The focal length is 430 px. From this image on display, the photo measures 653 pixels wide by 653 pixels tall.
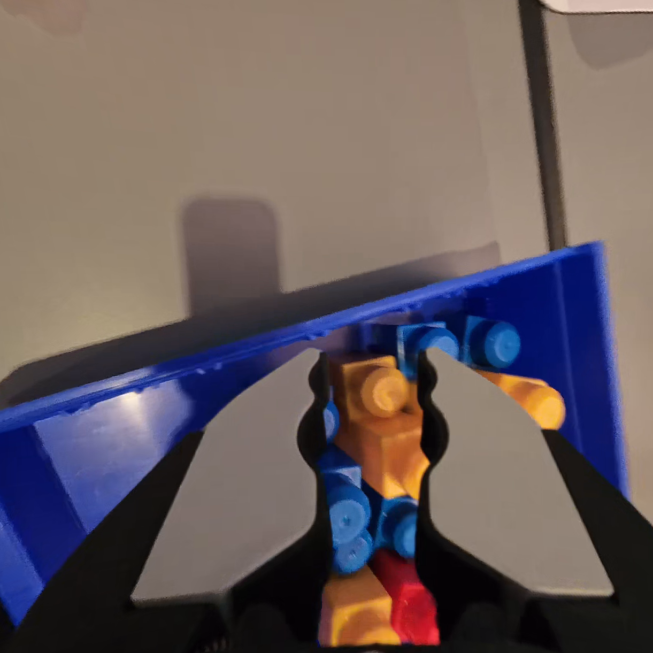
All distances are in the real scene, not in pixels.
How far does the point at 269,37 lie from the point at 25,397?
0.222m

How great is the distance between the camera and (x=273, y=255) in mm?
260

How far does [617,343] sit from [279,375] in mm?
357

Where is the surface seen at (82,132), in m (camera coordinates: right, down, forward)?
(-0.110, -0.087, 0.232)

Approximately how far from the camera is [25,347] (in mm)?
225

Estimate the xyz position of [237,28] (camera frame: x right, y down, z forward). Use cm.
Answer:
(-4.2, -15.0, 25.3)

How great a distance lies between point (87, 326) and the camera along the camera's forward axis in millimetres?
233

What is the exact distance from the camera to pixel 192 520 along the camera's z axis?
74 mm

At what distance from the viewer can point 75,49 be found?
0.760ft

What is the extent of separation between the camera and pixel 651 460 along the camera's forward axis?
37.2cm

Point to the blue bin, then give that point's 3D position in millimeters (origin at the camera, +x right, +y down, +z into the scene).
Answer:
[98,422], at (-112, 52, 230)

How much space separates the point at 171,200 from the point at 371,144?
12.1 centimetres

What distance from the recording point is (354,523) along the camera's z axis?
168mm

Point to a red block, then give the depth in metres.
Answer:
[412, 605], 0.197 metres

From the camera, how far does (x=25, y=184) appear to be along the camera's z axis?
0.226 meters

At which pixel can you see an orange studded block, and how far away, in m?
(379,399), 0.212 m
